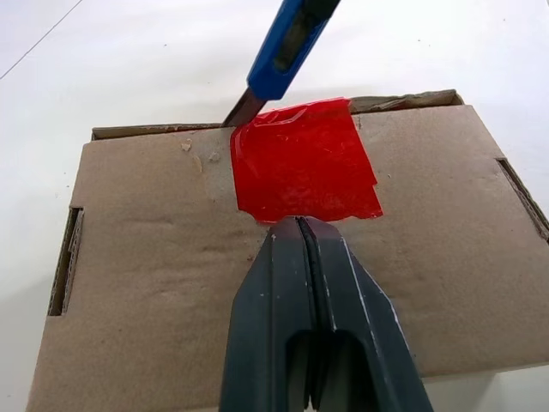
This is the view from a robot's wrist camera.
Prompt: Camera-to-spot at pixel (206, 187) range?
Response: It's about 11.0 centimeters away.

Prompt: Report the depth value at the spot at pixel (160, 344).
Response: I'd say 8.3 centimeters.

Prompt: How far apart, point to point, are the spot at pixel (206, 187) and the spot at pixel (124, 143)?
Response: My estimate is 3.7 centimeters.

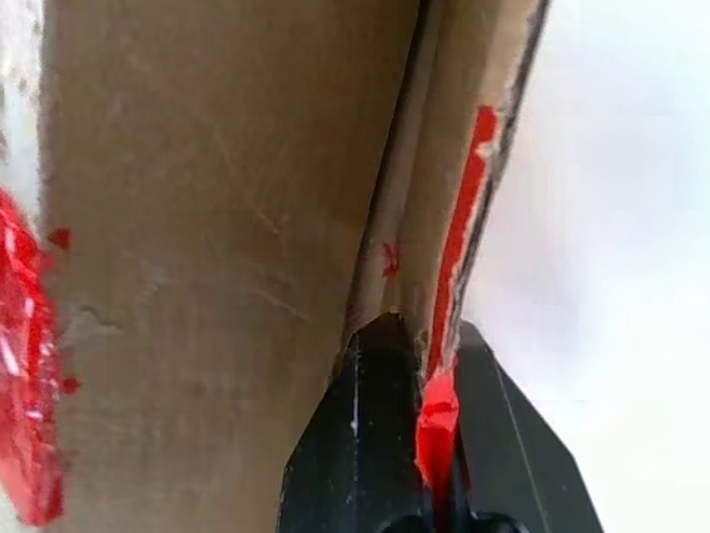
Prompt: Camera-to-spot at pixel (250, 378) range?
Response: It's about 9.4 centimeters away.

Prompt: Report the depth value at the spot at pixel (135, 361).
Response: I'd say 7.4 centimeters.

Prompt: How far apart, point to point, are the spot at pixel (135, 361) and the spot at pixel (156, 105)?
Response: My estimate is 3.1 centimeters.

